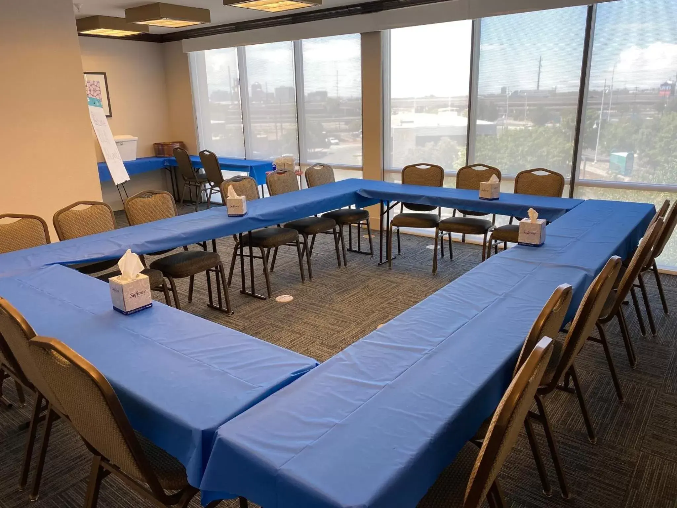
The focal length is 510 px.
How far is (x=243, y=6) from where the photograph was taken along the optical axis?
4387 mm

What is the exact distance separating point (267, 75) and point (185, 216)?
3949 mm

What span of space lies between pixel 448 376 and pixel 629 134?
4046 mm

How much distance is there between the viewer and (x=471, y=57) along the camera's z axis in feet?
17.7

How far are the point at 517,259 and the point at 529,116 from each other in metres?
2.92

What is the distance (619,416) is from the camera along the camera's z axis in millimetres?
2609

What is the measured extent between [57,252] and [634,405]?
3393 mm

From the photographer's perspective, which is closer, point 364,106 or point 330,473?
point 330,473

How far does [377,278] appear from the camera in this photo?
471 cm

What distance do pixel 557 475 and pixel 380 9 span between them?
5.00m

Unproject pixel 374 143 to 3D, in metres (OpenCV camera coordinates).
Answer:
(0.43, -1.32, 6.14)

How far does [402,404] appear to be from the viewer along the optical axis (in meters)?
1.47

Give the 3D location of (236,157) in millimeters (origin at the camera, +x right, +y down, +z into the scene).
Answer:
(-1596, -1518, 8047)

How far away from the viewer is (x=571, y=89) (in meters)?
4.85

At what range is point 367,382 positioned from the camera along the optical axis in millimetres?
1593

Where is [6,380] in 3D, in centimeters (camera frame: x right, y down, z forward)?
(-202, 76, 311)

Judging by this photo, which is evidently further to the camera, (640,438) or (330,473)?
(640,438)

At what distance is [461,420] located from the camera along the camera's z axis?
144cm

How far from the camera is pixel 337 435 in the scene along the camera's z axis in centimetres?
133

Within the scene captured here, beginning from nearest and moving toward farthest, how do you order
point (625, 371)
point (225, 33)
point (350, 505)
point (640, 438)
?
point (350, 505)
point (640, 438)
point (625, 371)
point (225, 33)

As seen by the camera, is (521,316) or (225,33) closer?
(521,316)

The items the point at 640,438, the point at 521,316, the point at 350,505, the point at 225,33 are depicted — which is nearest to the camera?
the point at 350,505

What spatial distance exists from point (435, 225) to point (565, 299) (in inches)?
120
